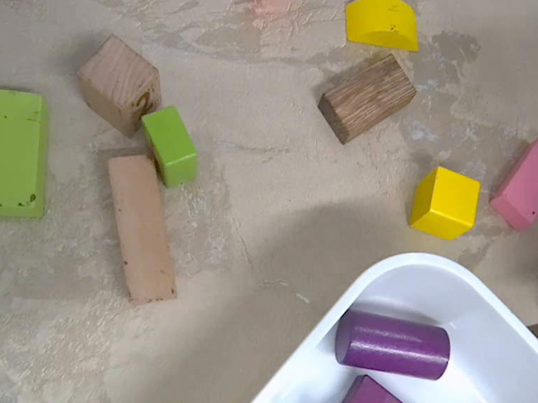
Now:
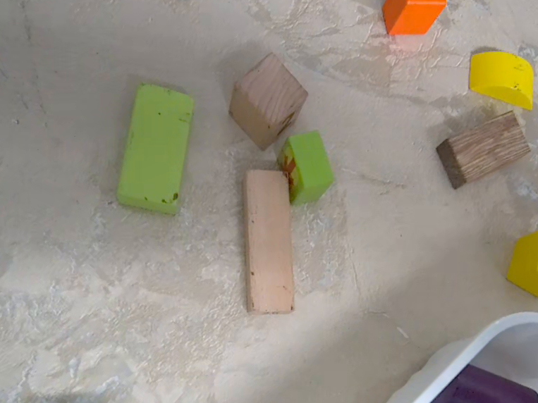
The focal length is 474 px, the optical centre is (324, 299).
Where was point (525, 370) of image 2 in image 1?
[431, 317]
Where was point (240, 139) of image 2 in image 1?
[103, 130]
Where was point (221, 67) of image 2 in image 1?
[73, 61]
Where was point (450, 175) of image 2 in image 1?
[336, 130]
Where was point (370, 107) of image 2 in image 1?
[240, 75]
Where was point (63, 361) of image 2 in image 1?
out of view
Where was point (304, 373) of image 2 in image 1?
[201, 355]
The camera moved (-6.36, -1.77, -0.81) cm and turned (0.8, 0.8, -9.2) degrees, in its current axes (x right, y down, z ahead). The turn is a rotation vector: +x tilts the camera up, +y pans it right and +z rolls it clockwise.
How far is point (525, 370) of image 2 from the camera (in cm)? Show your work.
In image 1: (431, 317)
Lens distortion: small
Corrected for the turn = (431, 317) rotated by (-0.8, -0.8, 9.2) degrees = (419, 340)
Shift in x = 419 - 525 = -106 px
Pixels from centre = 419 - 324 = 95 px
Depth = (focal length * move right - pixels from centre * move ahead) / shift = (474 * (-6.36) - 95 * (-0.81)) / (-106) = (-3014.64 - (-76.95)) / (-106) = -2937.69 / (-106) = 27.7 cm
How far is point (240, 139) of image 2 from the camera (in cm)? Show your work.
In image 1: (103, 130)
Lens distortion: small, but non-square pixels can throw off triangulation
Estimated depth ≈ 27.3 cm
